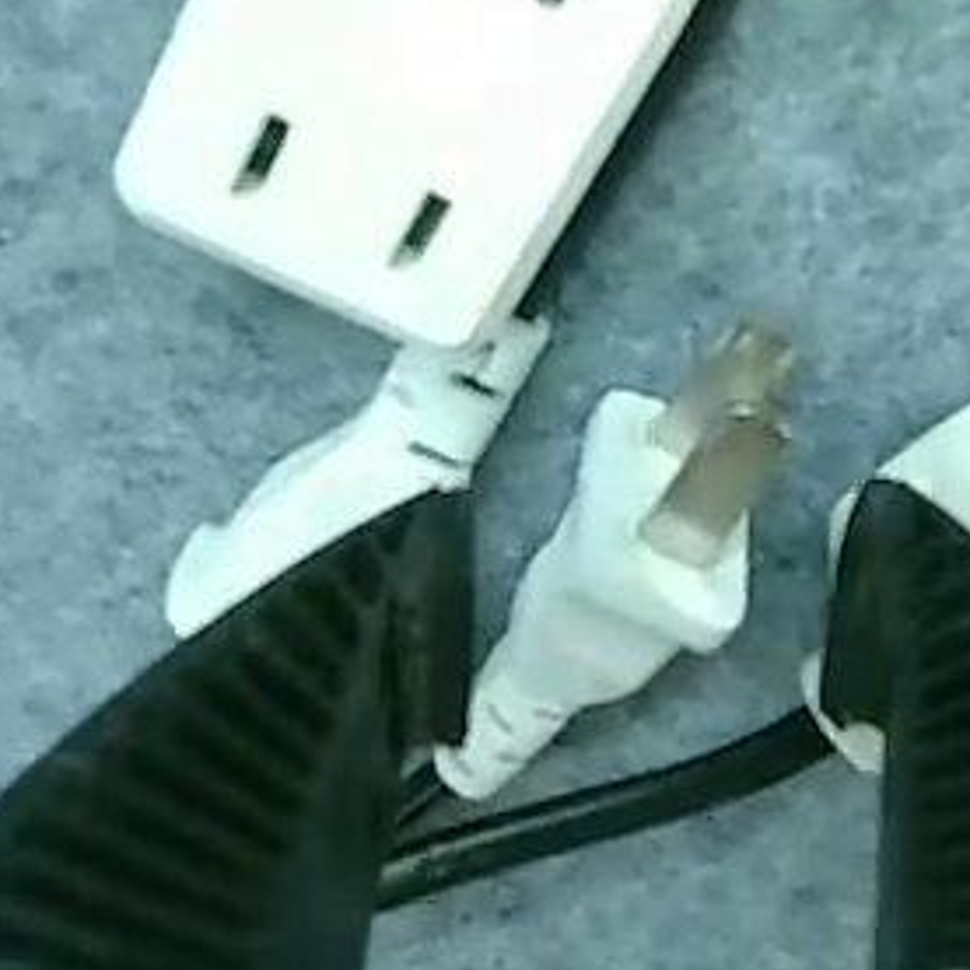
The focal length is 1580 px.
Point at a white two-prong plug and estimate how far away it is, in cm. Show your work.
Position in the image: (635, 586)
Edges: (553, 536), (740, 622)
Span in pixels = sqrt((740 - 553)**2 + (622 - 536)**2) = 206 px
True span ~ 1.6 cm
Distance from the camera = focal length * true span / span in pixels = 1580 * 1.6 / 206 = 12.3 cm
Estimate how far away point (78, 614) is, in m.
0.146
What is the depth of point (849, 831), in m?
0.155
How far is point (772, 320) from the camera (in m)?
0.134
